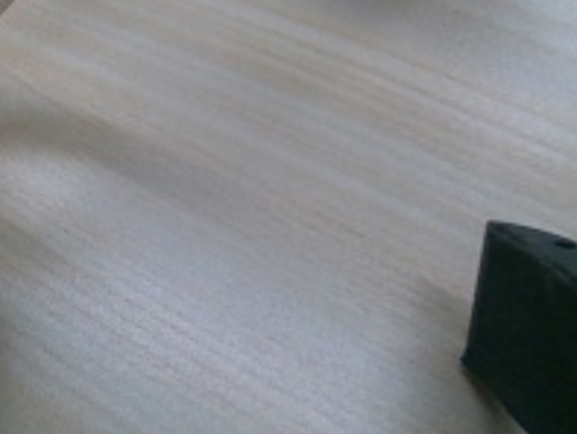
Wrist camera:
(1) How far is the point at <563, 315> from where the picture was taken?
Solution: 78 mm.
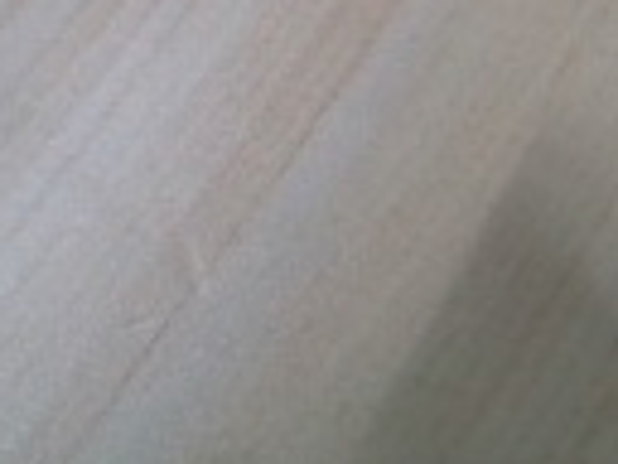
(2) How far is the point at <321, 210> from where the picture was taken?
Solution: 115 mm.
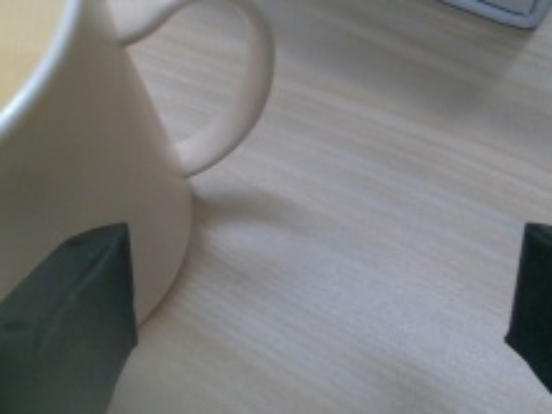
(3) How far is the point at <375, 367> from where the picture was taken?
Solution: 148 mm.
